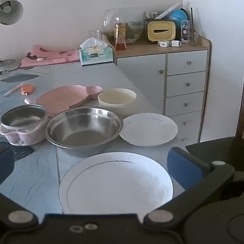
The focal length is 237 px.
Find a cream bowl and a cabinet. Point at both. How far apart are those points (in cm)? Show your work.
Cream bowl: at (117, 97), depth ≈ 73.7 cm
Cabinet: at (176, 80), depth ≈ 133.7 cm
Offset across the image ≈ 43.0 cm
Depth offset = 133.7 − 73.7 = 60.0 cm
Total distance = √(offset across the image² + depth offset²) = √(43.0² + 60.0²) = 73.8 cm
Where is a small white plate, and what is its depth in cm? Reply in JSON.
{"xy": [149, 129], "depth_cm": 62.5}
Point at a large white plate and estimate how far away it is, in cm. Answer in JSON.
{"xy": [115, 183], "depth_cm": 45.5}
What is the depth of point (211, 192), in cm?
6.4
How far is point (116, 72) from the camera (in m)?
1.07
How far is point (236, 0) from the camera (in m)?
0.98
